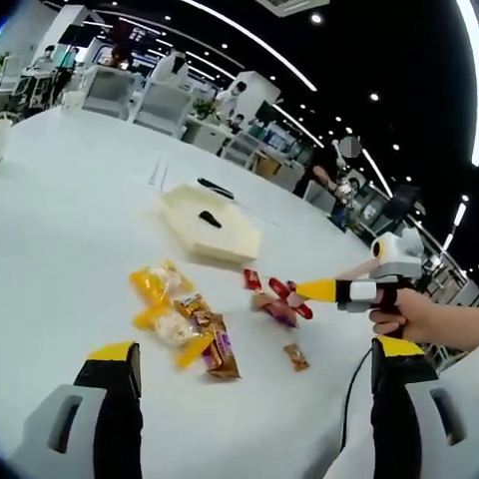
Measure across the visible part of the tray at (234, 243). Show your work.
True size ~ 19.6 cm
Edge pixels: (160, 203), (258, 247)
Apparent size = sqrt((258 - 160)**2 + (247 - 203)**2) = 107 px
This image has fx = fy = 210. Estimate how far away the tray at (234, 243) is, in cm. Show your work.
Distance from the camera = focal length * true size / apparent size = 210 * 19.6 / 107 = 38.5 cm
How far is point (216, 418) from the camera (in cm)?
14.3
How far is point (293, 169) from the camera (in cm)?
462.0
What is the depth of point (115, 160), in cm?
39.5
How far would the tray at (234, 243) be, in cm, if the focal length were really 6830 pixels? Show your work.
Distance from the camera = focal length * true size / apparent size = 6830 * 19.6 / 107 = 1251.1 cm
